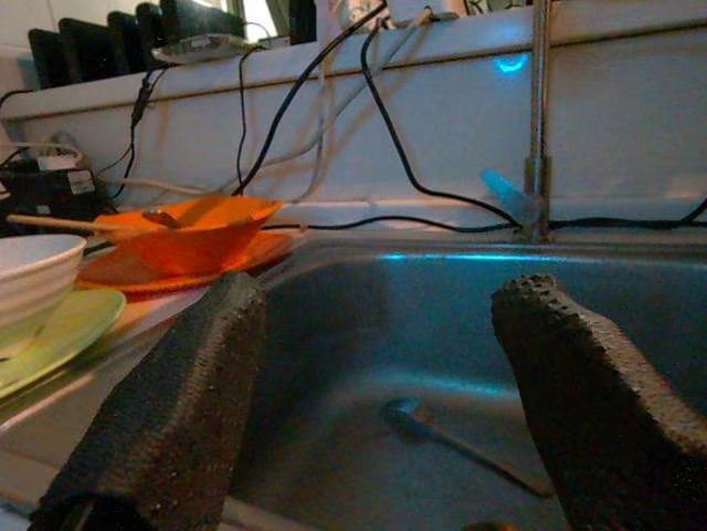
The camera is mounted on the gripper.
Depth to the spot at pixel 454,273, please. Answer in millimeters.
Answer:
490 mm
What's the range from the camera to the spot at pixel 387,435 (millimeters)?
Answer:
472 mm
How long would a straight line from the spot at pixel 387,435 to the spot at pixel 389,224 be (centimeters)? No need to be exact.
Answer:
27 cm
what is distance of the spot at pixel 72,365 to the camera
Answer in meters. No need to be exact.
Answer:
0.29 m
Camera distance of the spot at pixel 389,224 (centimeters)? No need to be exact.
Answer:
60 cm
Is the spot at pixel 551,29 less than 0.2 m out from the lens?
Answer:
no
